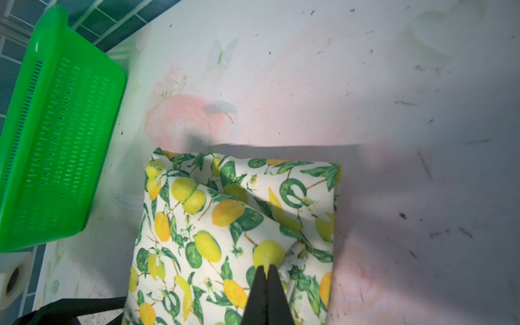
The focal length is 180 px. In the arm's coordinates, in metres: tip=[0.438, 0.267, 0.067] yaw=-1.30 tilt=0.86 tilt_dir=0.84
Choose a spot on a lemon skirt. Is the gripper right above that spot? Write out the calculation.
Lemon skirt: pixel (230, 214)
Spot straight below the gripper: (298, 255)
Offset right in the picture ≈ -0.030 m
Offset up in the picture ≈ 0.028 m
Picture right, in the arm's axes = (cos(yaw), sin(yaw)) = (cos(-1.30), sin(-1.30)) = (0.267, -0.964)
Picture up, in the arm's axes = (-sin(yaw), cos(yaw)) = (0.964, 0.267)
Move = offset right · picture right + offset up · picture up = -0.030 · (0.267, -0.964) + 0.028 · (0.964, 0.267) = (0.019, 0.036) m
New position = tip + move = (0.438, 0.267) + (0.019, 0.036) = (0.457, 0.303) m
Distance to move = √(0.019² + 0.036²) = 0.041 m
Lined up (within 0.02 m)? 0.041 ≥ 0.02, so no
